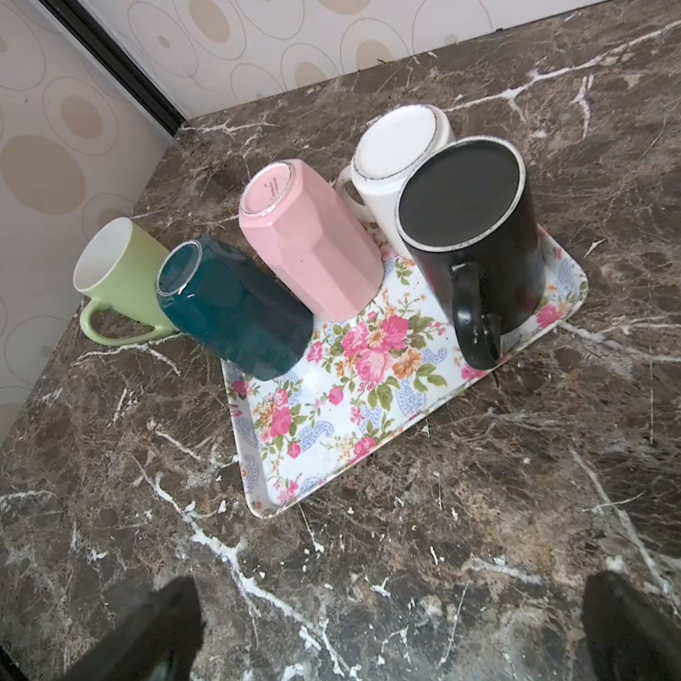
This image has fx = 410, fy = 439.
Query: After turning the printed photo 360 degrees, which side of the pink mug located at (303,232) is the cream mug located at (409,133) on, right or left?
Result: right
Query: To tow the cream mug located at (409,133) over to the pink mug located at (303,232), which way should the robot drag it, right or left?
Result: left
